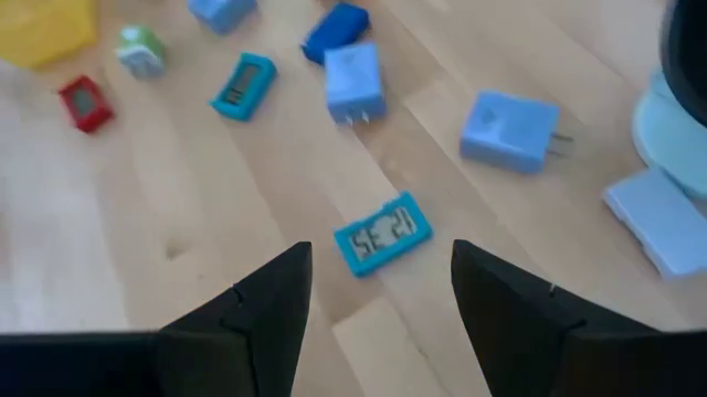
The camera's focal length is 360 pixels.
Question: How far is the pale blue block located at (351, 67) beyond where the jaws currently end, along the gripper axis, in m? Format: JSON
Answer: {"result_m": 0.214}

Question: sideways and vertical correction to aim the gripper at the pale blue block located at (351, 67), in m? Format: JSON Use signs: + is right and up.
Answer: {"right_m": -0.011, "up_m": 0.051}

